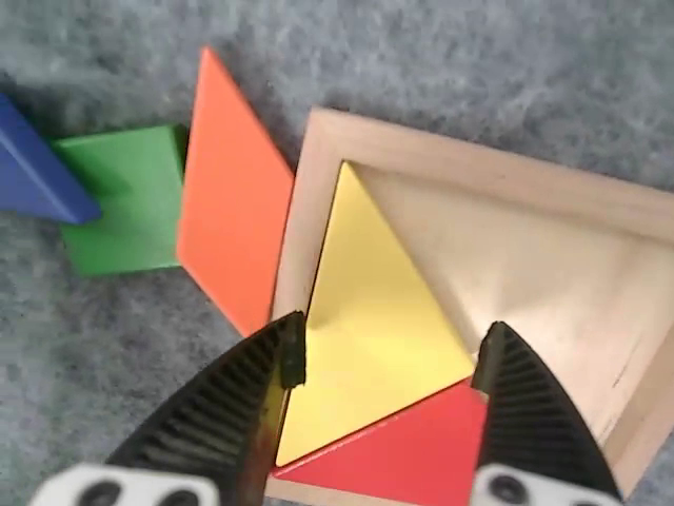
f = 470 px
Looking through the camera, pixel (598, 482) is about 8 centimetres away.
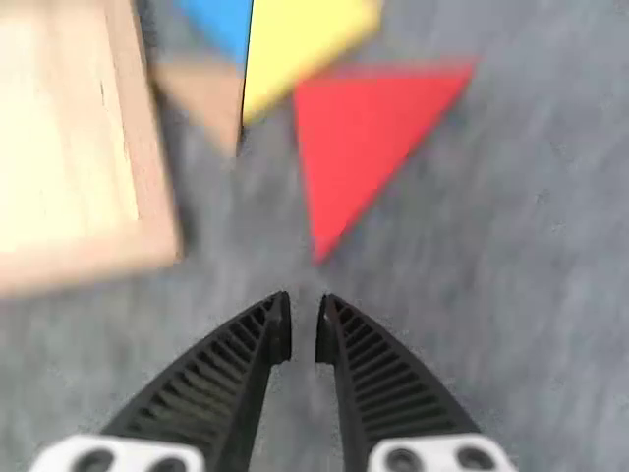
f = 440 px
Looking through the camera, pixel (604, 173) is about 17 centimetres away.
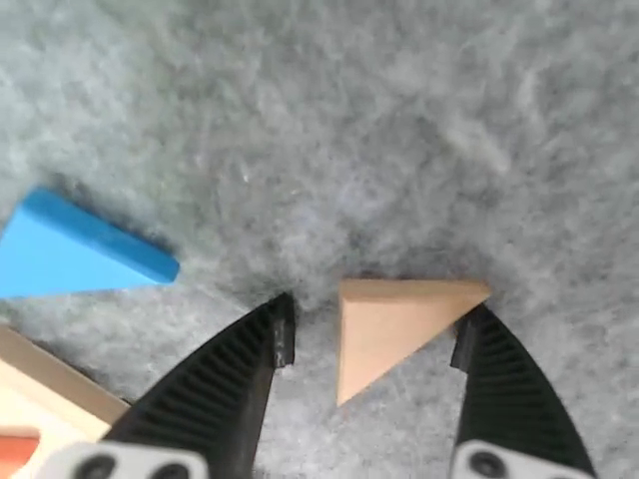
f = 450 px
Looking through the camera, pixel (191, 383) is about 9 centimetres away.
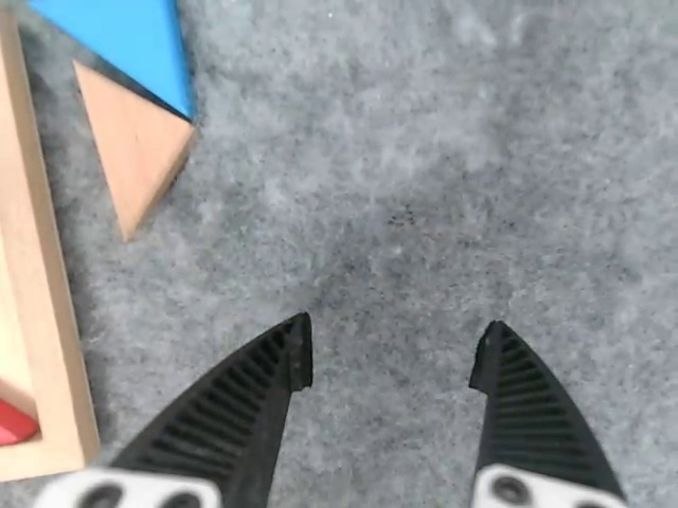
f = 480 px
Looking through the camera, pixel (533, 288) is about 14 centimetres away.
